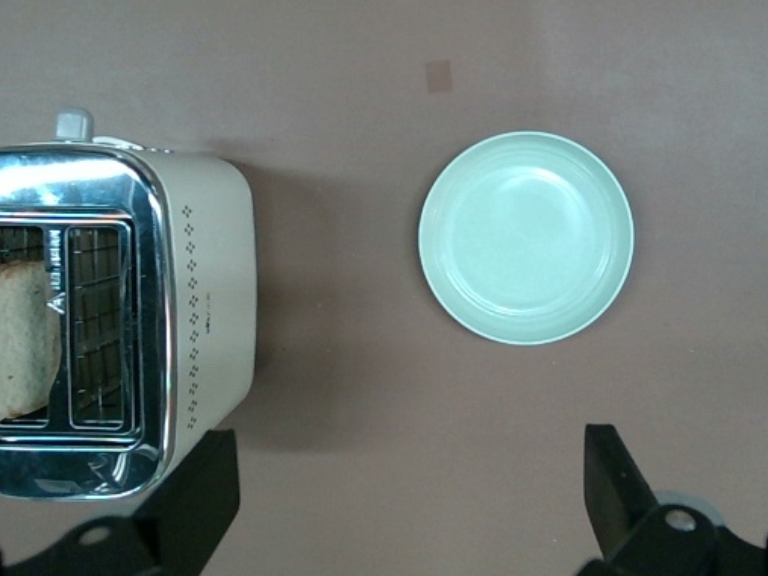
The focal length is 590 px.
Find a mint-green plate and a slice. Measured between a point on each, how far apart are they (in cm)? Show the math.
Mint-green plate: pixel (526, 219), depth ≈ 55.7 cm
Slice: pixel (11, 329), depth ≈ 38.6 cm
Gap in the image plane ≈ 37.1 cm
Depth gap = 55.7 - 38.6 = 17.1 cm
Distance = √(gap in the image plane² + depth gap²) = √(37.1² + 17.1²) = 40.9 cm
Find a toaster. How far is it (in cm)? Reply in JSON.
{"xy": [138, 231], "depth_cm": 39.0}
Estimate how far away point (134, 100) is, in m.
0.566
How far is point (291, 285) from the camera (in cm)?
57.3
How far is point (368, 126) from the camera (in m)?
0.563
